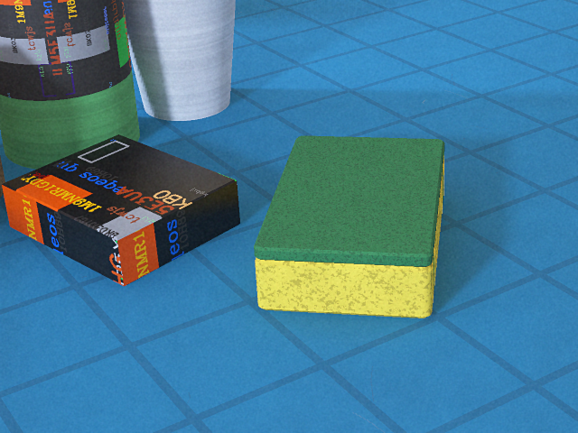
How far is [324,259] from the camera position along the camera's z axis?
433 millimetres

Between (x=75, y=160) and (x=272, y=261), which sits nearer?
(x=272, y=261)

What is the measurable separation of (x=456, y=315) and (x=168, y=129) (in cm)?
24.4

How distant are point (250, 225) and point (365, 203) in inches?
2.88

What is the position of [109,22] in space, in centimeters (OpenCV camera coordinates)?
(-9.3, -10.1, 56.3)

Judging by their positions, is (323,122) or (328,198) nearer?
(328,198)

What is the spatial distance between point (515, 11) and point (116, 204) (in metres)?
0.40

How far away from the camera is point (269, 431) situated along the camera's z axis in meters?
0.38

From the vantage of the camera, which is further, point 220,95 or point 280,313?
point 220,95

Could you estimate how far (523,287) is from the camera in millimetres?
458

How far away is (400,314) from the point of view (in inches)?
17.30

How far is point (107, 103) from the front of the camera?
576mm

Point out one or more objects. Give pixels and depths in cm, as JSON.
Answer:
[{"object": "box", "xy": [122, 207], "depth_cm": 48.7}]

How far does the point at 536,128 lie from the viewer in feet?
1.96

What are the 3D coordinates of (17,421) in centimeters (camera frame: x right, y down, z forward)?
(-9.9, 7.5, 39.6)

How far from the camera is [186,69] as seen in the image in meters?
0.61

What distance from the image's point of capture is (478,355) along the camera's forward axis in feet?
1.37

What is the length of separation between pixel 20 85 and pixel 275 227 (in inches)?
7.40
